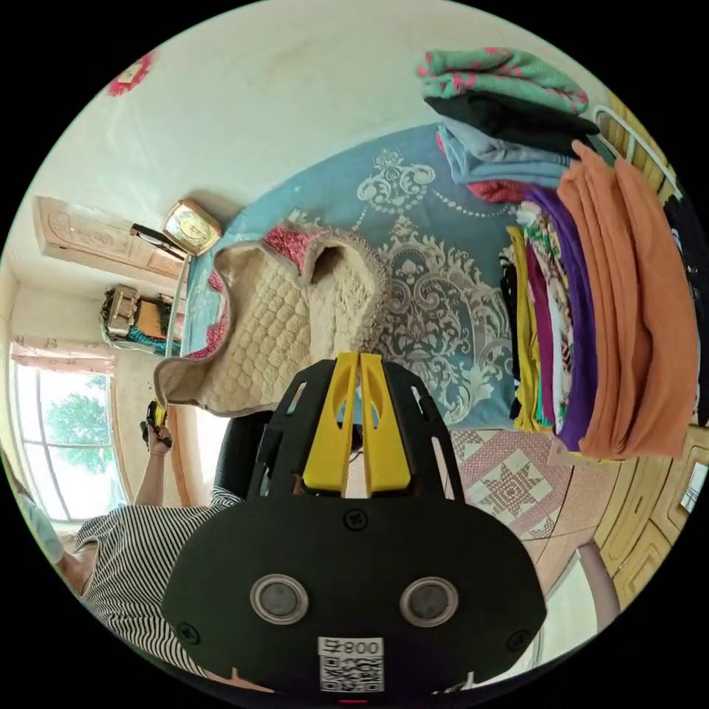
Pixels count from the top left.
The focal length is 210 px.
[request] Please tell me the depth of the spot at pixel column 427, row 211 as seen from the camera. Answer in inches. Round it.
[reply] 15 in
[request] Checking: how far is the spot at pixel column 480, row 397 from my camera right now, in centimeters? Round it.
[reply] 32 cm
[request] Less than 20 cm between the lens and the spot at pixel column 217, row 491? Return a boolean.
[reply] false
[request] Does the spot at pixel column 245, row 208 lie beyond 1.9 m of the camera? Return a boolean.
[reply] false
